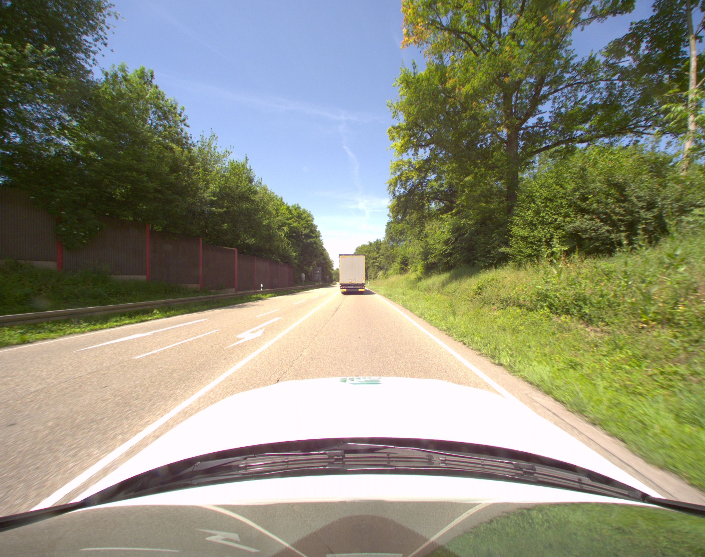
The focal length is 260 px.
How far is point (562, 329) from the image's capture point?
19.5 feet

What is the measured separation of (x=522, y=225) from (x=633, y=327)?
6931mm

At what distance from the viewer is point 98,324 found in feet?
31.7

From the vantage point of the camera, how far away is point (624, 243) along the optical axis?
7084mm

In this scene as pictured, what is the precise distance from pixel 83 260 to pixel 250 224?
15775mm

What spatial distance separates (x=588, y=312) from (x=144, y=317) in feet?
49.9

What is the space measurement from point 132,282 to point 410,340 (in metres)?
15.6

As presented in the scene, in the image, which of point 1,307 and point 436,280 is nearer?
point 1,307

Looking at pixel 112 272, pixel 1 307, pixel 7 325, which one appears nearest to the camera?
pixel 7 325

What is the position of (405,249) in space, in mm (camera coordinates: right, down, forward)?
(7183, -4106, 39663)

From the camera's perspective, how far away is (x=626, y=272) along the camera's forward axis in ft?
18.8

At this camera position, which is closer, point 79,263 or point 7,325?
point 7,325

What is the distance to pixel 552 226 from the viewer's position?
9852 mm

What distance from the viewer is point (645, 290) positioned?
4.71 metres

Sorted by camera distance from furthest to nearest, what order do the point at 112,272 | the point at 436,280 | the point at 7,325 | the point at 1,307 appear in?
the point at 436,280, the point at 112,272, the point at 1,307, the point at 7,325

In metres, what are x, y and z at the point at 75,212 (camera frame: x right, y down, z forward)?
(-13.36, -3.03, 12.50)

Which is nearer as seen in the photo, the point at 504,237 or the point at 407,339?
the point at 407,339

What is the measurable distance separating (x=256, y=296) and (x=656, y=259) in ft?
80.3

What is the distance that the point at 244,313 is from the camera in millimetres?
12721

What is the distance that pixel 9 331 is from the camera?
784 cm

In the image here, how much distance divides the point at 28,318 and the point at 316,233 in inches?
2040

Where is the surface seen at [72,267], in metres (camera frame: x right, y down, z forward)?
(-13.70, -0.46, 12.70)

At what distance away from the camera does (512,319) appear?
730 cm
